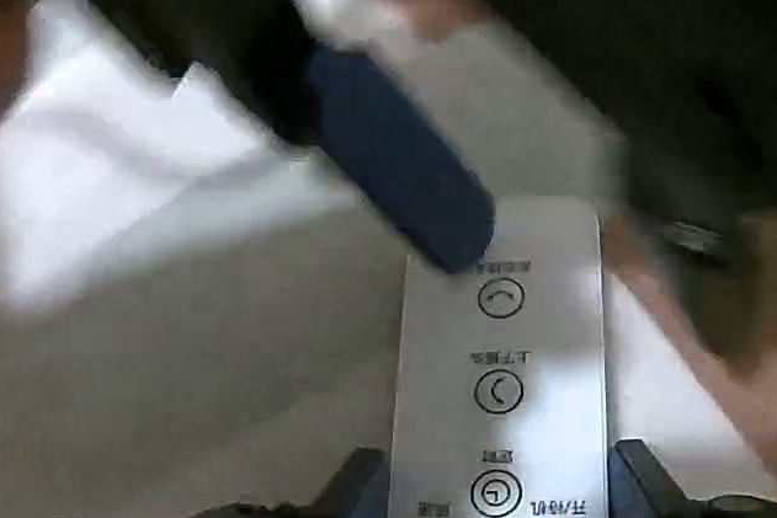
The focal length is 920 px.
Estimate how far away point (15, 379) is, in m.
0.20
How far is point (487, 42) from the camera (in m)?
0.23
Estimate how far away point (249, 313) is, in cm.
19.9
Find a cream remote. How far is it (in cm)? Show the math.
Location: (503, 405)
Endpoints: (395, 404), (605, 404)
Apparent span = 605 - 395 = 210 px
Actual span ~ 3.9 cm
Distance = focal length * actual span / apparent span = 920 * 3.9 / 210 = 17.1 cm
